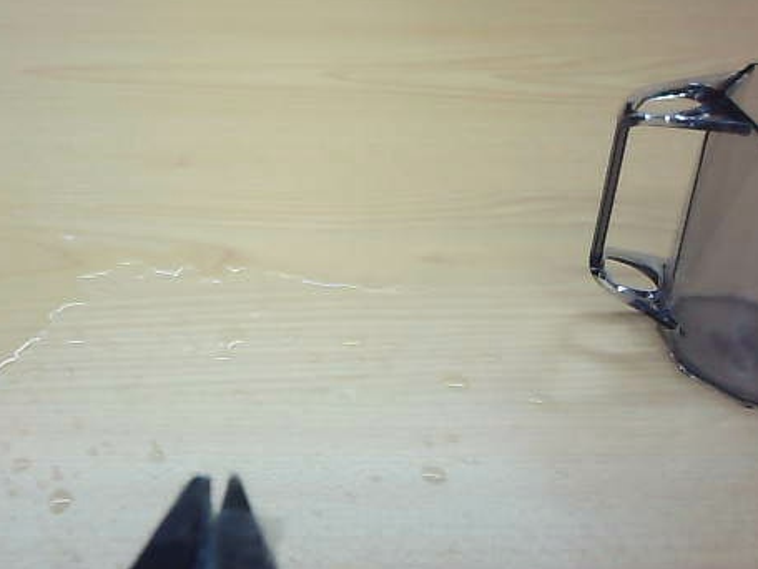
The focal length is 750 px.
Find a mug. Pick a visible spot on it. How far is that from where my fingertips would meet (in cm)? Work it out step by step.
Where the fingertips would meet: at (216, 507), depth: about 9.5 cm
Mug: at (725, 243), depth: about 25.0 cm
Forward = object depth - fingertip depth = 25.0 - 9.5 = 15.5 cm
Right of the fingertips: about 15.3 cm
Down from the fingertips: about -2.5 cm
Total distance = sqrt(forward^2 + right^2 + down^2) = sqrt(15.5^2 + 15.3^2 + (-2.5)^2) = 21.9 cm
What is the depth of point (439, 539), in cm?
23.0
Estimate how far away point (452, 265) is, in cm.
33.6
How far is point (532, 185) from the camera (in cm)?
39.0
